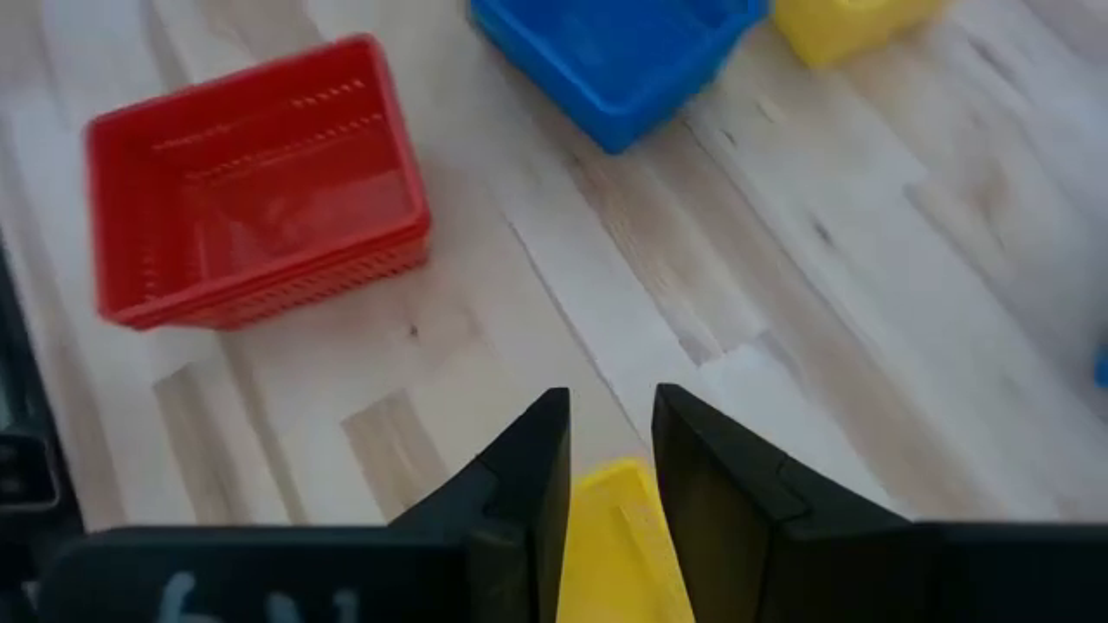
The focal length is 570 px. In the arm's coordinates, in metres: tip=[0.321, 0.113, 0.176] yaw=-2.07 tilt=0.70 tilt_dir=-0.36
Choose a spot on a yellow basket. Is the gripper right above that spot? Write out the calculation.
Yellow basket: pixel (620, 571)
Spot straight below the gripper: (622, 463)
Offset right in the image ≈ -0.003 m
Offset up in the image ≈ -0.046 m
Image right, in the arm's axes = (cos(yaw), sin(yaw)) = (cos(-2.07), sin(-2.07)) = (-0.479, -0.878)
Image up, in the arm's axes = (-sin(yaw), cos(yaw)) = (0.878, -0.479)
Move = offset right × image right + offset up × image up = -0.003 × (-0.479, -0.878) + (-0.046) × (0.878, -0.479) = (-0.039, 0.025) m
New position = tip + move = (0.321, 0.113) + (-0.039, 0.025) = (0.282, 0.138) m
Distance to move = √((-0.039)² + 0.025²) = 0.046 m
Lined up (within 0.02 m)? 0.046 ≥ 0.02, so no
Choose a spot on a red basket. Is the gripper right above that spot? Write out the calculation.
Red basket: pixel (255, 187)
Spot straight below the gripper: (622, 463)
Offset right in the image ≈ -0.216 m
Offset up in the image ≈ 0.167 m
Image right, in the arm's axes = (cos(yaw), sin(yaw)) = (cos(-2.07), sin(-2.07)) = (-0.479, -0.878)
Image up, in the arm's axes = (-sin(yaw), cos(yaw)) = (0.878, -0.479)
Move = offset right × image right + offset up × image up = -0.216 × (-0.479, -0.878) + 0.167 × (0.878, -0.479) = (0.250, 0.110) m
New position = tip + move = (0.321, 0.113) + (0.250, 0.110) = (0.571, 0.223) m
Distance to move = √(0.250² + 0.110²) = 0.273 m
Lined up (within 0.02 m)? 0.273 ≥ 0.02, so no
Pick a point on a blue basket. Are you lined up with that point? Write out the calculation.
Blue basket: pixel (620, 57)
Spot straight below the gripper: (622, 463)
Offset right in the image ≈ 0.008 m
Offset up in the image ≈ 0.253 m
Image right, in the arm's axes = (cos(yaw), sin(yaw)) = (cos(-2.07), sin(-2.07)) = (-0.479, -0.878)
Image up, in the arm's axes = (-sin(yaw), cos(yaw)) = (0.878, -0.479)
Move = offset right × image right + offset up × image up = 0.008 × (-0.479, -0.878) + 0.253 × (0.878, -0.479) = (0.218, -0.128) m
New position = tip + move = (0.321, 0.113) + (0.218, -0.128) = (0.539, -0.015) m
Distance to move = √(0.218² + (-0.128)²) = 0.253 m
Lined up (within 0.02 m)? 0.253 ≥ 0.02, so no
